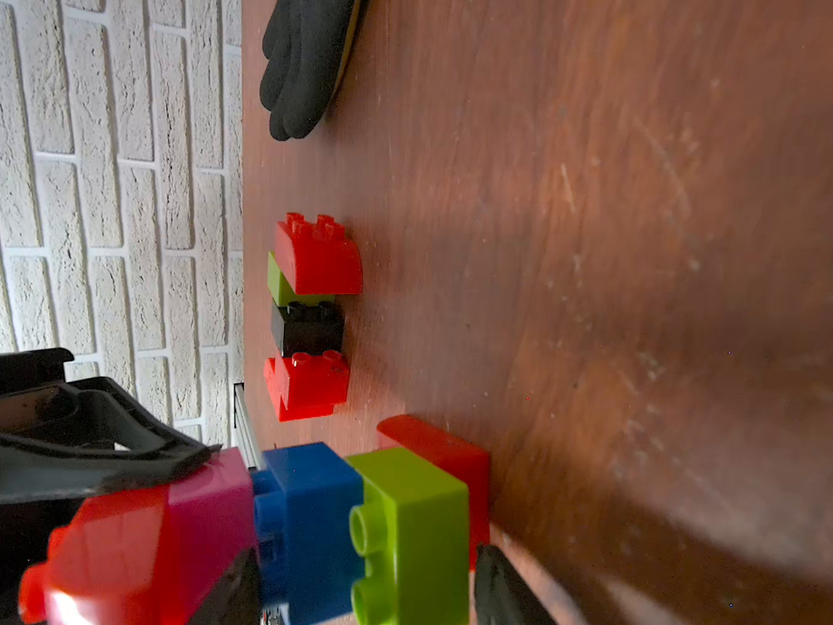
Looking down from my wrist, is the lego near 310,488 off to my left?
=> Yep.
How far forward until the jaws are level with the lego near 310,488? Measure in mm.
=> 9 millimeters more.
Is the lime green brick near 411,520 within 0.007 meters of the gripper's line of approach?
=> Nope.
